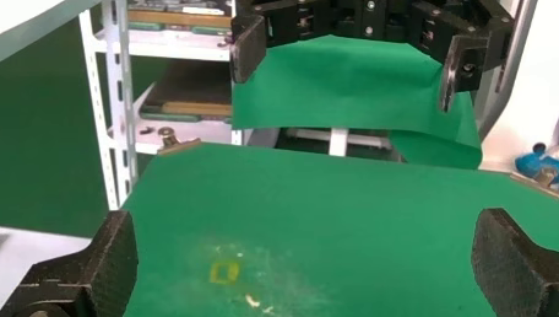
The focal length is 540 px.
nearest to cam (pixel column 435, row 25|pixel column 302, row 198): pixel column 435, row 25
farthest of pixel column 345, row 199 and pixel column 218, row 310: pixel column 345, row 199
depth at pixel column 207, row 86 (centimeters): 182
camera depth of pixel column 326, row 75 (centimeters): 129
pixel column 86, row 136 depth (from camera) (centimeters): 224
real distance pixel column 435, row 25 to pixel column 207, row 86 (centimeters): 157
